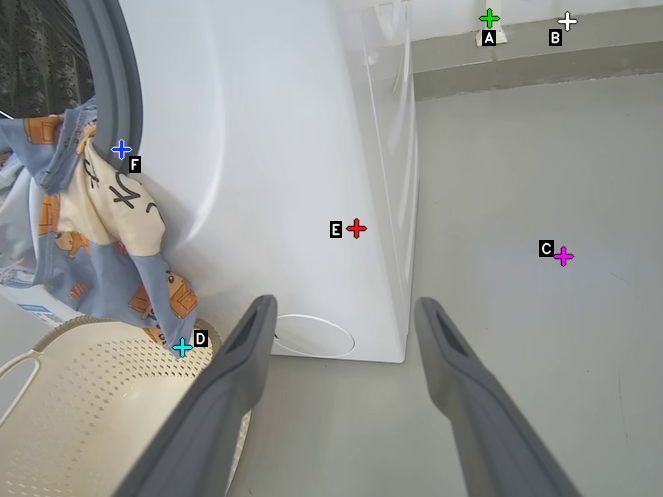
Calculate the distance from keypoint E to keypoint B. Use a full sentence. The distance from keypoint E to keypoint B is 961mm.
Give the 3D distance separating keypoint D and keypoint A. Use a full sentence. From keypoint D to keypoint A it is 963mm.
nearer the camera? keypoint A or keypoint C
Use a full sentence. In the depth comparison of keypoint A and keypoint C, the closer one is keypoint C.
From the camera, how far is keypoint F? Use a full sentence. Judging by eye, keypoint F is 271mm from the camera.
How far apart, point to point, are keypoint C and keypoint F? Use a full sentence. The actual distance between keypoint C and keypoint F is close to 544mm.
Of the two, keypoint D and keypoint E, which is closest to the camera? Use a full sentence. In the comparison between keypoint D and keypoint E, the closer to the camera is keypoint E.
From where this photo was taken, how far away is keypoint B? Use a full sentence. The z-distance from the camera to keypoint B is 819mm.
